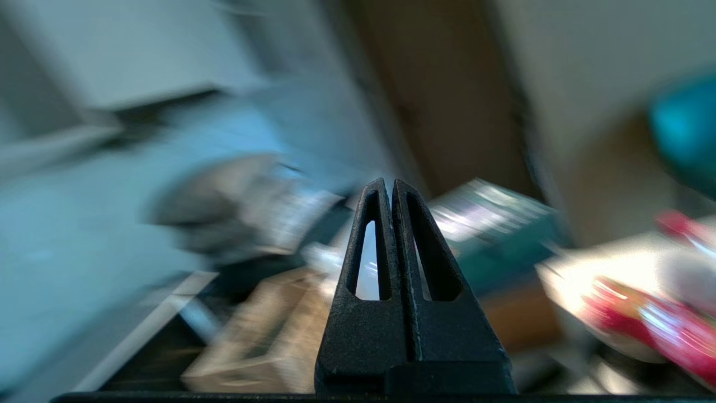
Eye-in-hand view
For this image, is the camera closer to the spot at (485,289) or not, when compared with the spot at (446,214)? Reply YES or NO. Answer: YES
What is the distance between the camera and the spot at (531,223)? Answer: ~642 millimetres
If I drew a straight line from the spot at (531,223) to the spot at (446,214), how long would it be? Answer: ~194 millimetres
